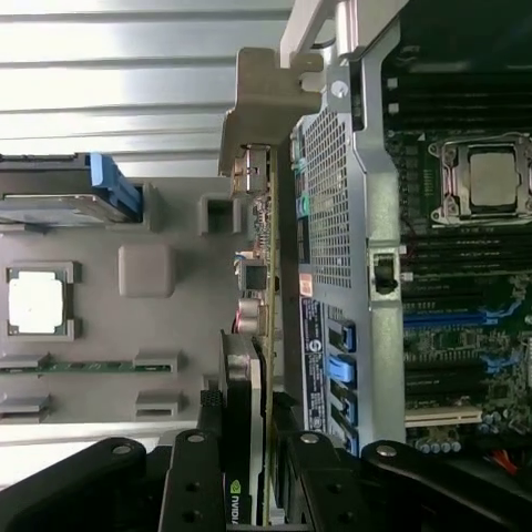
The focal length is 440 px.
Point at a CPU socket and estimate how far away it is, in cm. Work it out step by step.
Position in the image: (490, 180)
Endpoints: (485, 137), (489, 225)
Span in the image = sqrt((489 - 485)^2 + (225 - 137)^2) = 88 px
Physical span ≈ 7.4 cm
Distance from the camera = focal length * physical span / span in the image = 440 * 7.4 / 88 = 37.0 cm
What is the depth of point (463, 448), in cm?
37.0
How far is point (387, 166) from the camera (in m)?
0.216
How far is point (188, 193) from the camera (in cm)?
37.4
